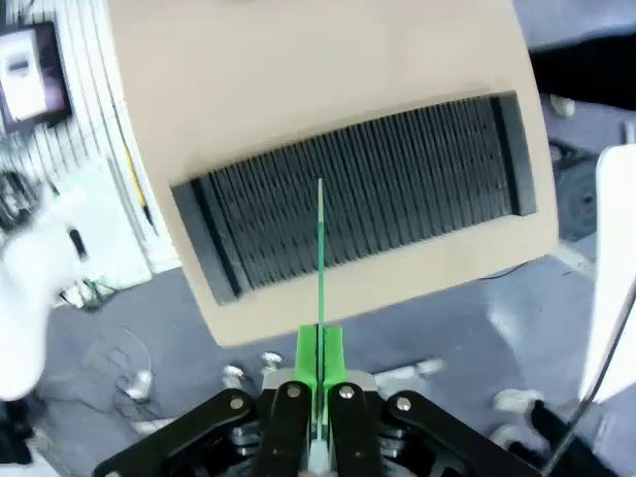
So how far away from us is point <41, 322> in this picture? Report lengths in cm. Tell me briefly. Point <41, 322> lies at roughly 37.3 cm from the camera.
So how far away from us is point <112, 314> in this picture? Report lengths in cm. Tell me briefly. Point <112, 314> lies at roughly 155.7 cm from the camera.
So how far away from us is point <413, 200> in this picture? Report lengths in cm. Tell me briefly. Point <413, 200> lies at roughly 49.0 cm from the camera.
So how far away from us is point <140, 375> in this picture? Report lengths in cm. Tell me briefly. Point <140, 375> lies at roughly 162.6 cm from the camera.
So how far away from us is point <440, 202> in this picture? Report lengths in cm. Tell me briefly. Point <440, 202> lies at roughly 49.1 cm from the camera.
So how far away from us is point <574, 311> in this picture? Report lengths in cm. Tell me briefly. Point <574, 311> lies at roughly 160.0 cm from the camera.
